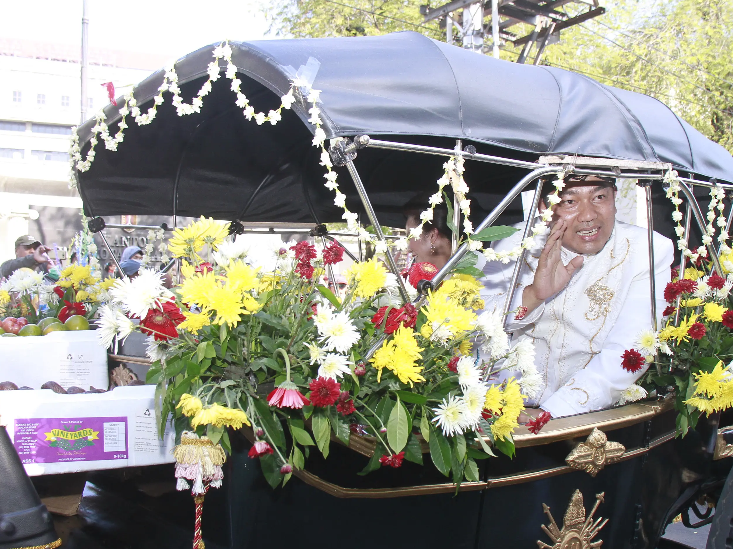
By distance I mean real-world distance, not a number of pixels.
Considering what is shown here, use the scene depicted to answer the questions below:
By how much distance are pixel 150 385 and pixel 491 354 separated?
95 centimetres

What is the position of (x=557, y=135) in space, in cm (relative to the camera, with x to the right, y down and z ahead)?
(60, -44, 227)

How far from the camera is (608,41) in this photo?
1383cm

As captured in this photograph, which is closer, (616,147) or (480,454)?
(480,454)

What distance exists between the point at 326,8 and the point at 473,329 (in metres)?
12.4

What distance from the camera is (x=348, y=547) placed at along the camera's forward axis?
6.10ft

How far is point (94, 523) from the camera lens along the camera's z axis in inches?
82.5

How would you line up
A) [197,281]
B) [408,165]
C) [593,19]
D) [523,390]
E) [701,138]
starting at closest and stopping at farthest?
[197,281] < [523,390] < [701,138] < [408,165] < [593,19]

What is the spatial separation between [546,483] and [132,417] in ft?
3.89

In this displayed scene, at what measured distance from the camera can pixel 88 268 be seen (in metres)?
3.57

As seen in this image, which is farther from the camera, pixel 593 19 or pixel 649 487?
pixel 593 19

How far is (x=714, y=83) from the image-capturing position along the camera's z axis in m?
13.9

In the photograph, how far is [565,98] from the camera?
2.39m

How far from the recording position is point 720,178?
117 inches

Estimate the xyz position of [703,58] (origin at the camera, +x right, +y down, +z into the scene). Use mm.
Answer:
(6498, -4187, 13747)

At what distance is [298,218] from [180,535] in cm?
237

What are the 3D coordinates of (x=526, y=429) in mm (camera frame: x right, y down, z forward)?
(461, 446, 2061)

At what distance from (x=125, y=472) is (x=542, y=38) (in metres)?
8.94

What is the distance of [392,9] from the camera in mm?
13337

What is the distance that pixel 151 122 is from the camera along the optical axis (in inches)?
104

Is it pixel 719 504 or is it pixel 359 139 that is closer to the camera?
pixel 359 139

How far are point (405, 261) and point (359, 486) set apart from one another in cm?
171

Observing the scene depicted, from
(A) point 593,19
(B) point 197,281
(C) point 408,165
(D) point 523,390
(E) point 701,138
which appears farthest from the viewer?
(A) point 593,19
